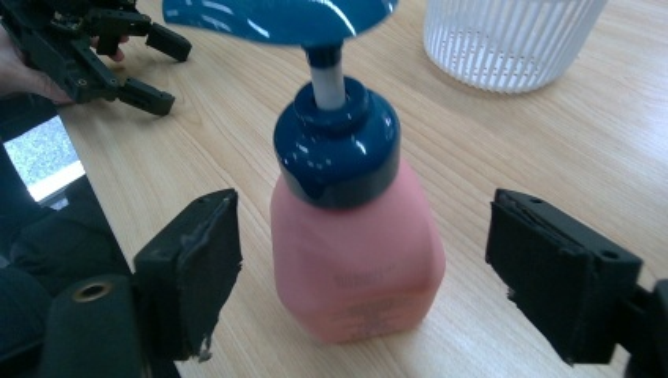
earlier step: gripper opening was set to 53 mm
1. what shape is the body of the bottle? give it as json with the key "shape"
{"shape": "boxy with rounded corners"}
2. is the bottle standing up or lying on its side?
it's standing upright.
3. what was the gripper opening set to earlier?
it was set to 53 mm.
4. Going by depth from the camera, is the spot at (326, 155) the nearer one relative to the spot at (630, 126)? (yes/no)
yes
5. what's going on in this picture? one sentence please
a pink pump bottle with a dark blue top is on a light wooden table between black gripper jaws, with part of a white slotted basket behind it.
6. Which is closer: the bottle located at (358, 260), the basket located at (511, 48)? Reply in plain English.
Of the bottle located at (358, 260) and the basket located at (511, 48), the lower depth value goes to the bottle.
